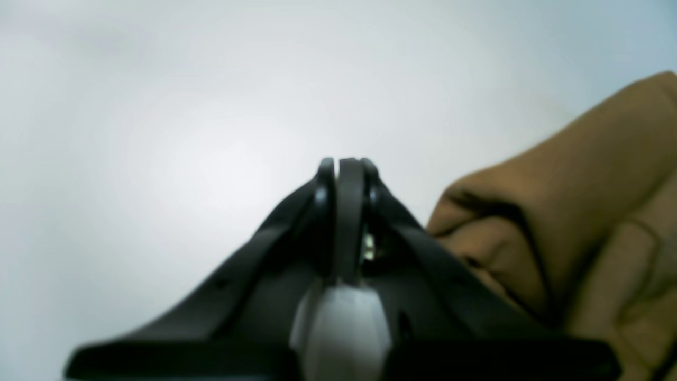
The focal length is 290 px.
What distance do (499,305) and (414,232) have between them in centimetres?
2.8

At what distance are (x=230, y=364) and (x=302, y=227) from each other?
0.05 metres

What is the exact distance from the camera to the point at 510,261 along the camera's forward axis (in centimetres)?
11.5

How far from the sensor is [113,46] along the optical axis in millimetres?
142

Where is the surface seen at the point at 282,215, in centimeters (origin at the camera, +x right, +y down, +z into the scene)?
(-1.8, 0.7, 8.6)

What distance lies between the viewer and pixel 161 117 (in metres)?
0.14

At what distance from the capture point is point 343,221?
0.314 feet

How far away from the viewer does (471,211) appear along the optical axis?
12.3 centimetres

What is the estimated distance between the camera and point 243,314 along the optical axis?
0.06 meters

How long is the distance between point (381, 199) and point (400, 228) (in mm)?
15

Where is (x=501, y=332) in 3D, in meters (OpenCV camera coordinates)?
(0.028, 0.025, 0.051)

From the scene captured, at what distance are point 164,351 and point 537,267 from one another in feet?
0.42

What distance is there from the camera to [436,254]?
2.80 inches

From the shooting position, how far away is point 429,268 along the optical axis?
66 mm

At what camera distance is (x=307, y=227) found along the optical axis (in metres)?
0.09

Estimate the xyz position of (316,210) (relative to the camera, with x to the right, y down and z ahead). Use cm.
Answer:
(-0.9, 0.5, 9.3)
